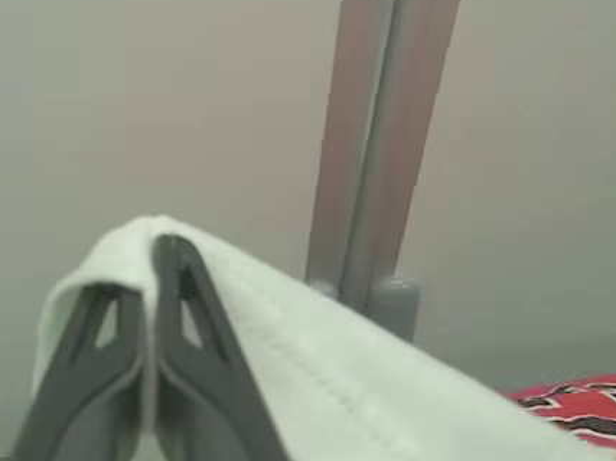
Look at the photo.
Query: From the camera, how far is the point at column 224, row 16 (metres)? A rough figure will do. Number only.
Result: 0.42
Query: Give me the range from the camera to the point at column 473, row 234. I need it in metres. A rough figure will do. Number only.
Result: 0.57
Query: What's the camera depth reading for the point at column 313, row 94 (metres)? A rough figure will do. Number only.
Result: 0.47
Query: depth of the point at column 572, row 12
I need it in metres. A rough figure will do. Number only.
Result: 0.50
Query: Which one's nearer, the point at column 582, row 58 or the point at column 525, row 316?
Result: point at column 582, row 58
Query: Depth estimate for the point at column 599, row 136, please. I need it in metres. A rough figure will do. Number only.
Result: 0.55
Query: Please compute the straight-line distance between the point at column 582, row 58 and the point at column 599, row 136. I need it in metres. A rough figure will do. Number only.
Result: 0.06
